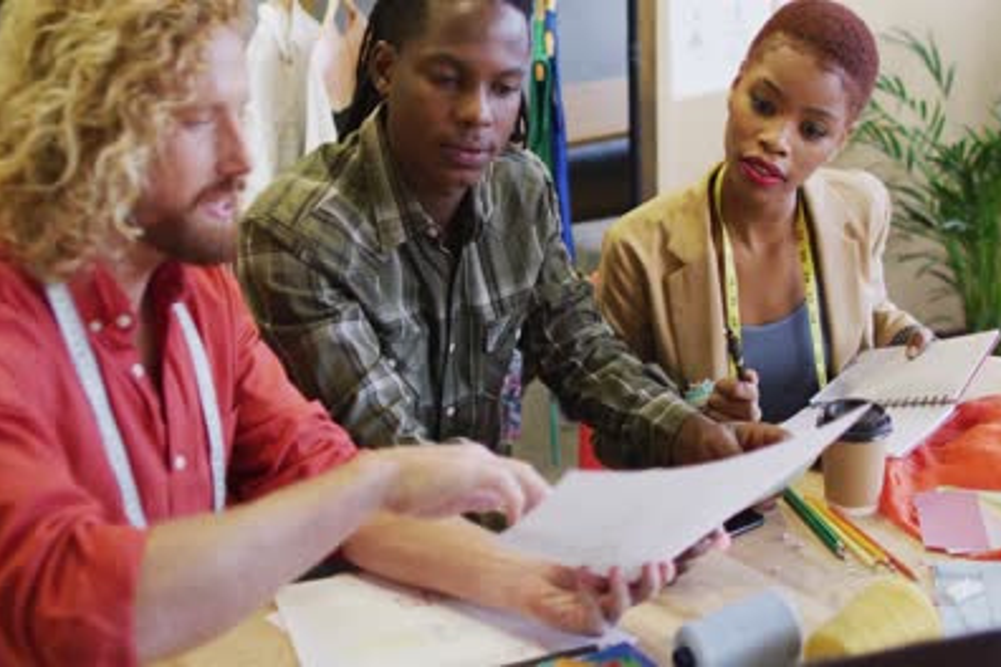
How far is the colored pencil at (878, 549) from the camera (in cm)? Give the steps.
Opposite edges: (827, 510), (914, 582)
Physical span parallel to the image plane ~ 13.5 cm
Apparent span = sqrt((914 - 827)**2 + (582 - 510)**2) = 113 px
Focal length ~ 1120 px
Depth = focal length * physical span / apparent span = 1120 * 13.5 / 113 = 133.8 cm
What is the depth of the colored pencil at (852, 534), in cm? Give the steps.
Opposite edges: (806, 495), (880, 567)
Physical span parallel to the image plane ~ 12.3 cm
Apparent span = sqrt((880 - 806)**2 + (567 - 495)**2) = 103 px
Depth = focal length * physical span / apparent span = 1120 * 12.3 / 103 = 133.7 cm
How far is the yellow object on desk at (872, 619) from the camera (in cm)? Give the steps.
Opposite edges: (805, 643), (938, 613)
Physical span parallel to the image plane ~ 13.2 cm
Apparent span = sqrt((938 - 805)**2 + (643 - 613)**2) = 136 px
Depth = focal length * physical span / apparent span = 1120 * 13.2 / 136 = 108.7 cm
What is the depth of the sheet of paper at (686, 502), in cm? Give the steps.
Opposite edges: (503, 540), (869, 407)
Physical span parallel to the image plane ~ 35.6 cm
Apparent span = sqrt((869 - 503)**2 + (540 - 407)**2) = 389 px
Depth = focal length * physical span / apparent span = 1120 * 35.6 / 389 = 102.5 cm
